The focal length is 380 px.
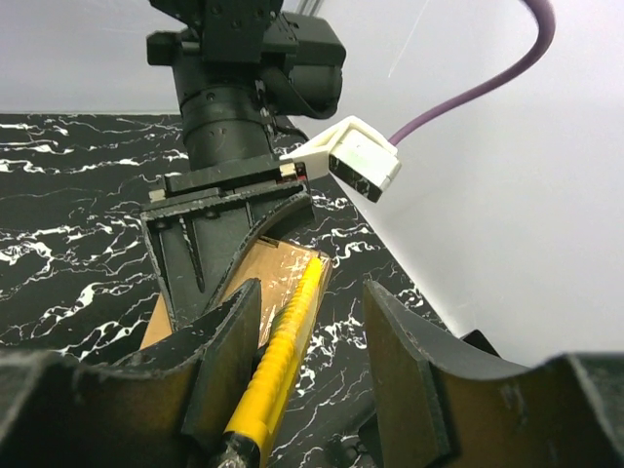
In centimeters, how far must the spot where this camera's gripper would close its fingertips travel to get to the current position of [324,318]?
45.7

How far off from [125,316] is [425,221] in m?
0.522

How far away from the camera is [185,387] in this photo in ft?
0.213

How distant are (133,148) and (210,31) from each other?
0.465 meters

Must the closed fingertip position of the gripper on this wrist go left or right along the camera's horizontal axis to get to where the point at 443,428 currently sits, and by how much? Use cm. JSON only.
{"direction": "right", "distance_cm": 2.2}

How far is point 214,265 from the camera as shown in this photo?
229 millimetres

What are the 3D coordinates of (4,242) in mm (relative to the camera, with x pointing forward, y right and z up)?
(439, -362, -5)

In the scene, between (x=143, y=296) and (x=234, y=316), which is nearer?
(x=234, y=316)

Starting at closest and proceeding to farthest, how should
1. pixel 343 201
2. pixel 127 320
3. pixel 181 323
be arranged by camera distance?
1. pixel 181 323
2. pixel 127 320
3. pixel 343 201

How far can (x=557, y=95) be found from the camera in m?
0.523

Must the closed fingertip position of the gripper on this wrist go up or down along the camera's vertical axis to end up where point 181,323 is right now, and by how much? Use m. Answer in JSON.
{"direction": "down", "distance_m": 0.031}

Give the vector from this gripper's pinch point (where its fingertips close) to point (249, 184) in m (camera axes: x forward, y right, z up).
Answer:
(0.087, -0.039, 0.052)

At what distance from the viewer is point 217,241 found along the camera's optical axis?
0.755 feet

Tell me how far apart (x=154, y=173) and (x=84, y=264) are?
198 millimetres

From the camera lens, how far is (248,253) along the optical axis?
23.4 cm

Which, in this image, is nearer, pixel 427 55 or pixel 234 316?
pixel 234 316

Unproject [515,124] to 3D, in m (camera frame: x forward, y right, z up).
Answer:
(0.569, 0.299, 0.171)

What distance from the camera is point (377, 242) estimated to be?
2.547 feet

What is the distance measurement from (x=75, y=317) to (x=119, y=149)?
293 millimetres

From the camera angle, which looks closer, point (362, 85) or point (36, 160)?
point (36, 160)

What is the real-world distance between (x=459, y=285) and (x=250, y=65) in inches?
22.66

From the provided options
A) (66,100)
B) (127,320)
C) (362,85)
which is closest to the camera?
(127,320)

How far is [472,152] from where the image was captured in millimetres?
625

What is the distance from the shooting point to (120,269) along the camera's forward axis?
19.12 inches

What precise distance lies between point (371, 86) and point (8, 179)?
0.599 m

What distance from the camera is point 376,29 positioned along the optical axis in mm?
694

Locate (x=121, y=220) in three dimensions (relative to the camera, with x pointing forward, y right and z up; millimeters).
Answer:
(529, -271, 24)
